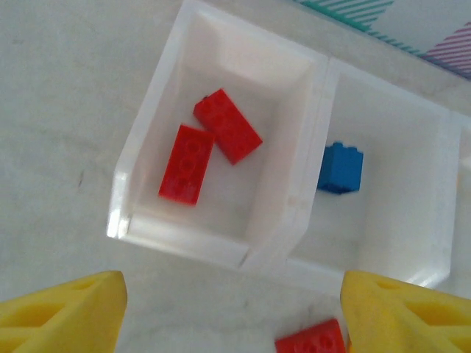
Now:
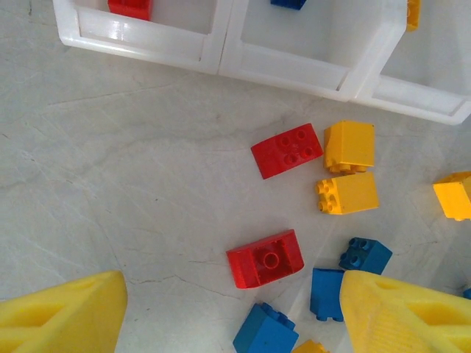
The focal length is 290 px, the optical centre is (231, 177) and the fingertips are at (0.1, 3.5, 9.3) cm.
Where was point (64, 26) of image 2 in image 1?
[113, 227]
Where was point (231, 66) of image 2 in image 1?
[266, 269]
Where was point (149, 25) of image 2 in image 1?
[194, 231]
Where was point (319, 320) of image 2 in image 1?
out of view
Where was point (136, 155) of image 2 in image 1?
[158, 342]
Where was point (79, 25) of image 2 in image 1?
[128, 227]
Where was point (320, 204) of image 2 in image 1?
out of view
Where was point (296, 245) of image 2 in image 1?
out of view
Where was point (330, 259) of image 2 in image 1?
out of view
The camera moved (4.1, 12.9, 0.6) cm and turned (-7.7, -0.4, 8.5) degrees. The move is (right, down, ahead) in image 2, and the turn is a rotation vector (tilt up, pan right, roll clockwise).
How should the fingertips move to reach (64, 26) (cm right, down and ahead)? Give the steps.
Same point in image 1: (113, 227)
Lens distortion: small
Without the rotation = (113, 227) rotated by (7.7, 0.4, -8.5) degrees = (123, 204)
Disparity in y = 204 - 26 = 178 px
Pixels from centre = 204 - 177 = 27 px
Depth = (focal length * move down - pixels from centre * move ahead) / disparity = (290 * 12.9 - 27 * 0.6) / 178 = (3741 - 16.2) / 178 = 3724.8 / 178 = 20.9 cm
Right of the camera ~ -12.2 cm
Down from the camera ~ -11.0 cm
From the fingertips = (right, down, depth) - fingertips = (-12.2, -11.0, 20.9) - (0.1, 3.5, 9.3) = (-12.3, -14.5, 11.6) cm
If I closed now, would that point be between the fingertips? no
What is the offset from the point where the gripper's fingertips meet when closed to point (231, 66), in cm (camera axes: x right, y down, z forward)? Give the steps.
Same point in image 1: (266, 269)
Lens distortion: small
Without the rotation = (266, 269) rotated by (7.7, 0.4, -8.5) degrees = (277, 222)
Disparity in y = 222 - 66 = 156 px
Pixels from centre = 222 - 177 = 45 px
Depth = (focal length * move down - pixels from centre * move ahead) / disparity = (290 * 12.9 - 45 * 0.6) / 156 = (3741 - 27) / 156 = 3714 / 156 = 23.8 cm
Right of the camera = (x - centre x) * depth / focal length = (231 - 231) * 23.8 / 290 = 0.0 cm
Down from the camera = (y - centre y) * depth / focal length = (66 - 177) * 23.8 / 290 = -9.1 cm
From the fingertips = (right, down, depth) - fingertips = (0.0, -9.1, 23.8) - (0.1, 3.5, 9.3) = (-0.1, -12.6, 14.5) cm
If I closed now, would that point be between the fingertips? no
